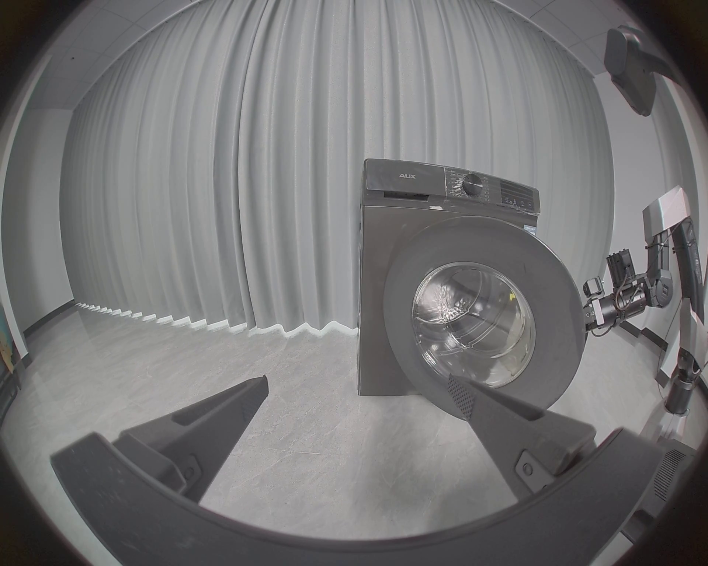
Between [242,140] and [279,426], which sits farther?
[242,140]

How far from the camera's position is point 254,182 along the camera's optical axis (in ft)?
2.960

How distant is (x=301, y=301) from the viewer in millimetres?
1185

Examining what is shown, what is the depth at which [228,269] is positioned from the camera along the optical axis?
1039 mm

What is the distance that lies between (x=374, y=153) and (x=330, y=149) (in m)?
0.231

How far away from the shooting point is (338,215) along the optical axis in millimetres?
984

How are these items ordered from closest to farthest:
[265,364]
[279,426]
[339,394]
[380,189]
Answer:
[380,189] → [279,426] → [339,394] → [265,364]

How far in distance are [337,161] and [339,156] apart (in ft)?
0.102

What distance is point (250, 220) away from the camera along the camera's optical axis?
3.128 ft

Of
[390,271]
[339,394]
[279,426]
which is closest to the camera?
[390,271]

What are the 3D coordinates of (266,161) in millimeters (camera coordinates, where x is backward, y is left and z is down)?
(-857, 459, -643)

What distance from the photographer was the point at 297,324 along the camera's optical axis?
1.201 m

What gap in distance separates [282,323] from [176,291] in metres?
0.856

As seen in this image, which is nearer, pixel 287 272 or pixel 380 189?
pixel 380 189

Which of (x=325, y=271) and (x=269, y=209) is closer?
(x=269, y=209)

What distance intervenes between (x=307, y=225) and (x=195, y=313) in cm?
104.9

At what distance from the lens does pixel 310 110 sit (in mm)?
766

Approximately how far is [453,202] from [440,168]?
10.0cm

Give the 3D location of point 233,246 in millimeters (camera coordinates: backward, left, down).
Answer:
(-1014, 708, -213)

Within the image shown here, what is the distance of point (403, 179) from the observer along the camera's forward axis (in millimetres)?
452

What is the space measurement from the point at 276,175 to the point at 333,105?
49.7 cm

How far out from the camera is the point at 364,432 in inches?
22.78

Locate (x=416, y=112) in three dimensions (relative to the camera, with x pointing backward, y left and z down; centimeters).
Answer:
(-79.7, -34.2, -92.5)
